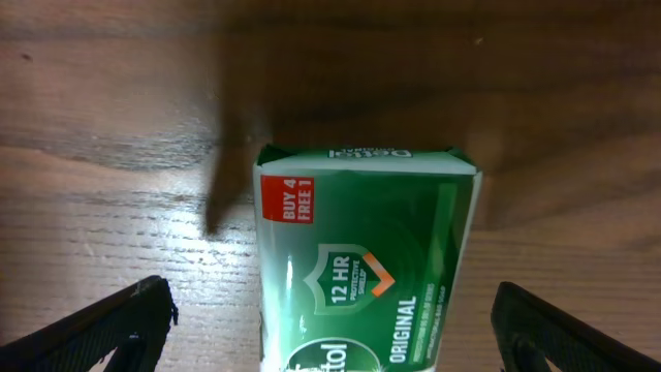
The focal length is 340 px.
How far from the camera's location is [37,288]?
4.71 inches

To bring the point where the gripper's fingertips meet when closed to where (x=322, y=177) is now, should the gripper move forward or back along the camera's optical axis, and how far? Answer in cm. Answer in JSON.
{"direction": "back", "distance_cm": 1.7}

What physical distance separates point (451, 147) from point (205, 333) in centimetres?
11.3

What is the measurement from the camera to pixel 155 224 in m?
0.111

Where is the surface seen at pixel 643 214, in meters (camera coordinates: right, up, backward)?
(0.107, -0.010, -0.112)

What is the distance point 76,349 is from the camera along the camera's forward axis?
6.2cm

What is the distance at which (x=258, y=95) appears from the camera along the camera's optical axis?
9.6 centimetres

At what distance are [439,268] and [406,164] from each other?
29mm

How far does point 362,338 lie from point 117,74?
10.0 centimetres

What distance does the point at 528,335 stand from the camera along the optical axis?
0.078 m

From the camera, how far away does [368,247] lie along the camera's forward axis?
0.083 m

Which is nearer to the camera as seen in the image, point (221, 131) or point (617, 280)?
point (221, 131)

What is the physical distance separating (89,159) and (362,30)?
9.0 centimetres

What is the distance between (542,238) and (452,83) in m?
0.064

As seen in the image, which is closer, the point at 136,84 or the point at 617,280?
the point at 136,84

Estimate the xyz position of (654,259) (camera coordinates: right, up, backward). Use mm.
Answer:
(117, -27, -119)

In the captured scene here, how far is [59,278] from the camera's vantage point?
118 mm

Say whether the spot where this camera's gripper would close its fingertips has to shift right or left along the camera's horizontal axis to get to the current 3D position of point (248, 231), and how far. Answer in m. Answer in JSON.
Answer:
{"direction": "left", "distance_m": 0.026}

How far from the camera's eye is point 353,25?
8.9 centimetres

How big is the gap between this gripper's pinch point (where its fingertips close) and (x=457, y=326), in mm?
65

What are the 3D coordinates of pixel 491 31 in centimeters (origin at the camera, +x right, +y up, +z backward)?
(4.4, 4.2, -9.0)

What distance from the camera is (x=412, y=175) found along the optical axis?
7.8 centimetres

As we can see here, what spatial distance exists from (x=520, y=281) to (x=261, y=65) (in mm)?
116

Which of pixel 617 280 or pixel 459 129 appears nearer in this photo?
pixel 459 129

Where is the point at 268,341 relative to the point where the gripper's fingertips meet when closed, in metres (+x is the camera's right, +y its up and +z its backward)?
(-0.017, -0.010, -0.002)
